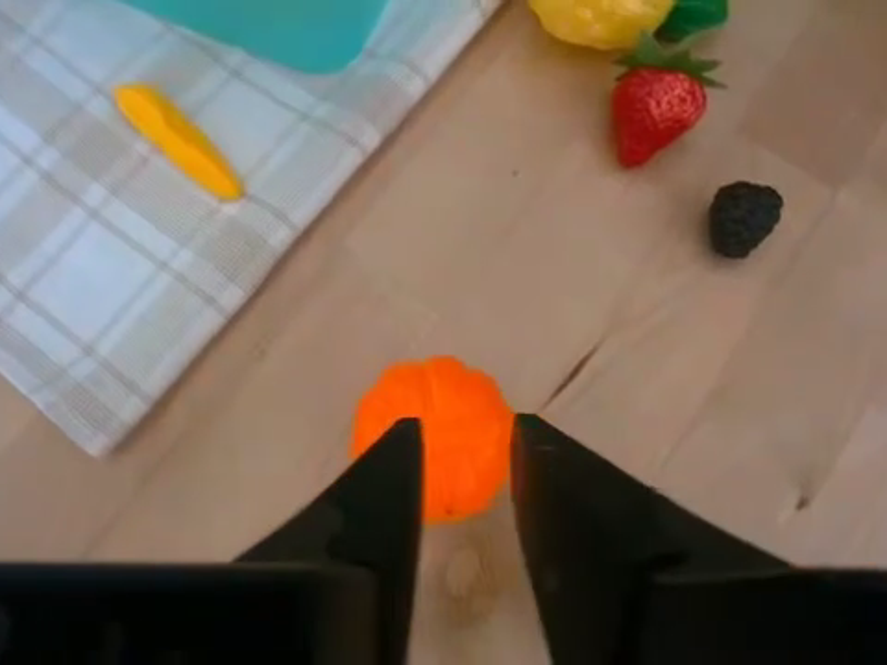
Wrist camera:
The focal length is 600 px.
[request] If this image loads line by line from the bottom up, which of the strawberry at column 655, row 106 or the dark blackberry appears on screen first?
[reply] the dark blackberry
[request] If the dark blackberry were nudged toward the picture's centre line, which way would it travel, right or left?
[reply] left
